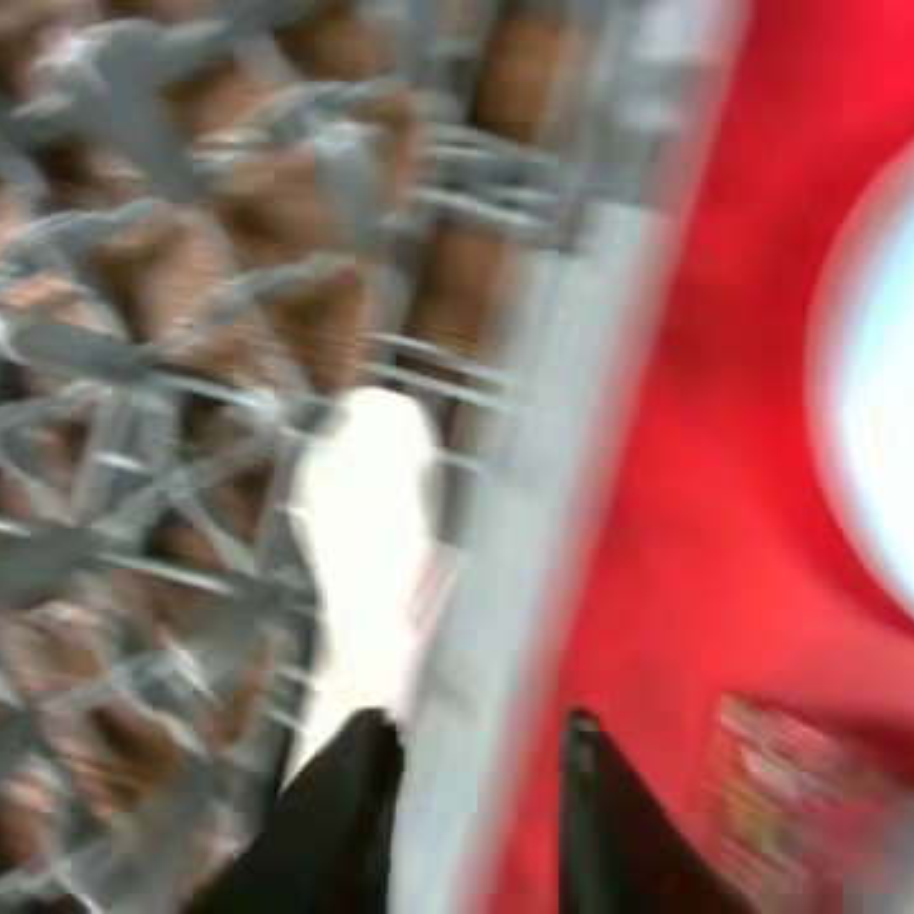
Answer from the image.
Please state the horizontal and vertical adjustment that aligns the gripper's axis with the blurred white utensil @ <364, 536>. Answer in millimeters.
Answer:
Left: 29 mm, then down: 40 mm
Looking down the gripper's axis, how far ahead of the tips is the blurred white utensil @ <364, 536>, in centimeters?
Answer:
11 cm
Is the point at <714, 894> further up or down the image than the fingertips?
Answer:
Down
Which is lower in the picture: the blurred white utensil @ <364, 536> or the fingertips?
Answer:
The fingertips
